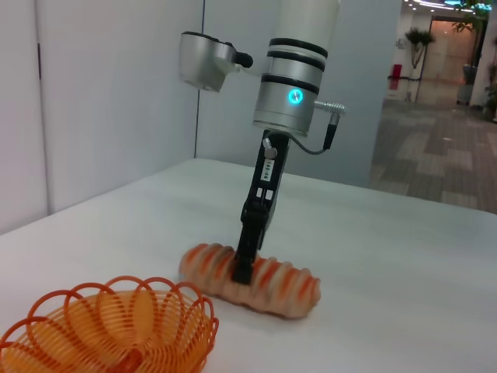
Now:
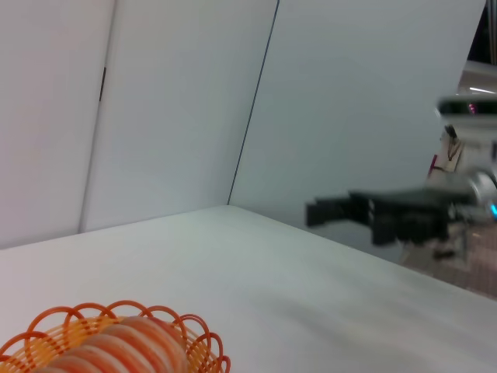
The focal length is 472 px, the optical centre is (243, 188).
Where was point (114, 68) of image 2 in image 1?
[48, 43]
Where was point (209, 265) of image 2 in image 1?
[182, 221]
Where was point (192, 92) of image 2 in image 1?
[134, 52]
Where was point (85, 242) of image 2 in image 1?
[56, 222]
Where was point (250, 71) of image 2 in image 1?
[191, 19]
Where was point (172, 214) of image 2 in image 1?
[140, 177]
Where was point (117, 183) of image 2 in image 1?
[77, 157]
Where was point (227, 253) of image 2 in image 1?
[199, 207]
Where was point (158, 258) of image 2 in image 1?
[132, 224]
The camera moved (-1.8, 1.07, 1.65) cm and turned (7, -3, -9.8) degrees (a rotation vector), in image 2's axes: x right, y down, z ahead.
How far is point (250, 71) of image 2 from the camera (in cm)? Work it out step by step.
Match in image 1: (191, 19)
Lens distortion: small
Without the rotation = (191, 19) rotated by (-7, 3, 9.8) degrees = (241, 78)
Disparity in x = 241 - 250 = -9 px, too small to triangulate
Depth: about 91.2 cm
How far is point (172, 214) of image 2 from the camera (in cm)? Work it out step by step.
Match in image 1: (140, 177)
Lens distortion: small
Without the rotation = (140, 177) rotated by (-7, 3, 9.8) degrees = (164, 219)
Disparity in x = 164 - 172 = -8 px, too small to triangulate
Depth: about 81.9 cm
